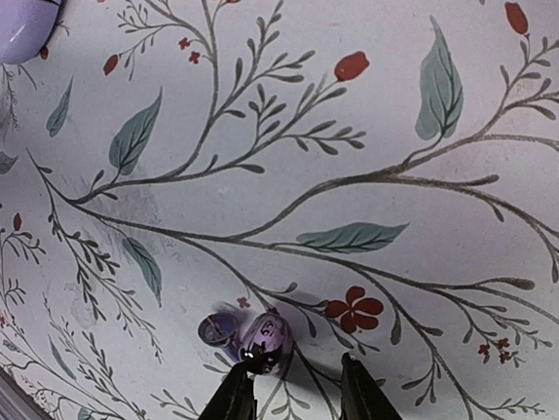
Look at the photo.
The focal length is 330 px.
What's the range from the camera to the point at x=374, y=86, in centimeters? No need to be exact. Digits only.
8
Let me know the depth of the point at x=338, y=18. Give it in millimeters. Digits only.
77
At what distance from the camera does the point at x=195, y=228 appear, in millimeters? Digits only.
100
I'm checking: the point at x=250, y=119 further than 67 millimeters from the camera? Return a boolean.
True
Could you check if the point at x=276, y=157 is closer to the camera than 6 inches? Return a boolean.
True
